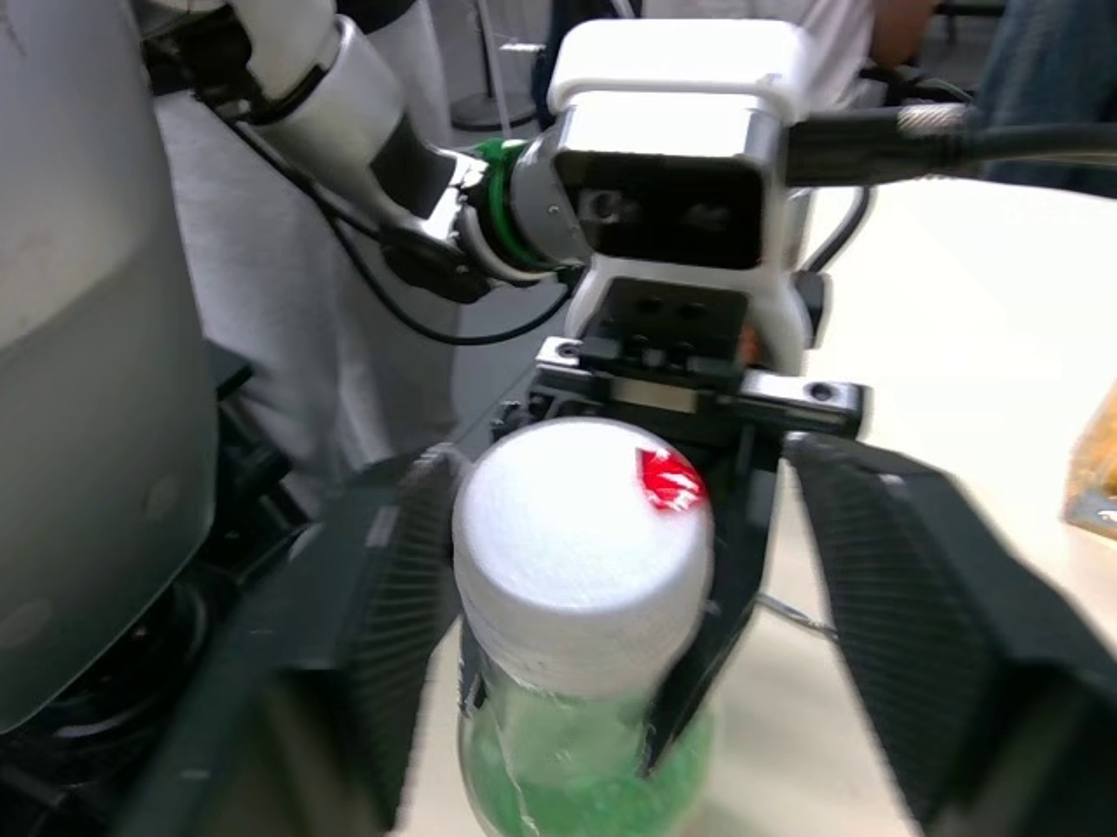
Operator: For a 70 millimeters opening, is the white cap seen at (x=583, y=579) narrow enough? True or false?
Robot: true
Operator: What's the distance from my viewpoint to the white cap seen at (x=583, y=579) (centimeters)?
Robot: The white cap seen at (x=583, y=579) sits about 8.7 centimeters away.
